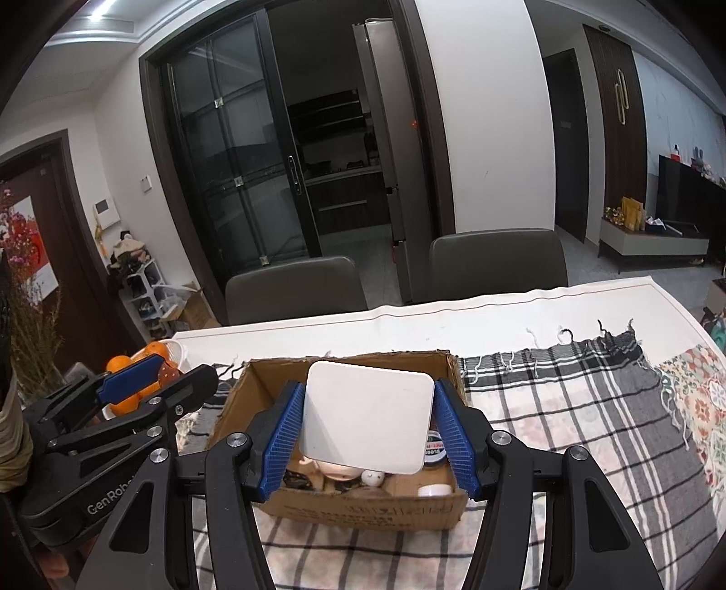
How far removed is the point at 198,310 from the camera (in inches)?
62.21

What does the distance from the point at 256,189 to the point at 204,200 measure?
366 millimetres

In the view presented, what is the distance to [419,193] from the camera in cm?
143.4

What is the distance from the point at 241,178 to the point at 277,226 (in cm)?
36.0

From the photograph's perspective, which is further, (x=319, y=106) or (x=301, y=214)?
(x=319, y=106)

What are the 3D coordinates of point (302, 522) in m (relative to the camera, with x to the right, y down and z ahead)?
(-0.079, 0.257, 0.266)

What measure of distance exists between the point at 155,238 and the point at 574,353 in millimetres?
2083

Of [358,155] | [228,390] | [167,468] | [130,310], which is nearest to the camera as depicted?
[167,468]

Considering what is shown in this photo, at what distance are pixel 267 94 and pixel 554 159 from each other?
1.486 m

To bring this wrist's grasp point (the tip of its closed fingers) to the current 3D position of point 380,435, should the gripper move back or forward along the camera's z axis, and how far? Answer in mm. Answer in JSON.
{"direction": "back", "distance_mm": 28}

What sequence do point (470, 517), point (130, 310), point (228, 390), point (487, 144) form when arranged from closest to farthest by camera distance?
point (470, 517)
point (228, 390)
point (487, 144)
point (130, 310)

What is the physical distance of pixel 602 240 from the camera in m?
1.868

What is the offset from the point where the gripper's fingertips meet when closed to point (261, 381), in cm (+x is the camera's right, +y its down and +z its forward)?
(-13.1, 4.8, 19.0)

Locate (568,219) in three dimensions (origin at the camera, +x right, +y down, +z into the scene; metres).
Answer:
(2.269, -1.047, 2.432)

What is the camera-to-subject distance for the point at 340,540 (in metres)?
0.243

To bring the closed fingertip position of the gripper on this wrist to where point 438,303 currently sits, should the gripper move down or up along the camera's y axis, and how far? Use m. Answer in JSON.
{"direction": "up", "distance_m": 0.055}

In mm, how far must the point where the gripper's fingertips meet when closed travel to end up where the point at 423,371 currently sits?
165

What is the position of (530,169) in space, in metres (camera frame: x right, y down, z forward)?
(0.812, -0.714, 1.084)

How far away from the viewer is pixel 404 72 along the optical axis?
1048mm

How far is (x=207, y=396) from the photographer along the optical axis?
13.2 cm

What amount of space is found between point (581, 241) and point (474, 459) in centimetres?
323.8

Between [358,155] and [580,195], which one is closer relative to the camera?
[580,195]

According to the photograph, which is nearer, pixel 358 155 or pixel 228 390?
pixel 228 390

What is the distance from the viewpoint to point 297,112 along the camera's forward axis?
260.3cm

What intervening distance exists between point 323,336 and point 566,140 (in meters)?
3.219

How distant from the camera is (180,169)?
123.0cm

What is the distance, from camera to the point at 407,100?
114.0 centimetres
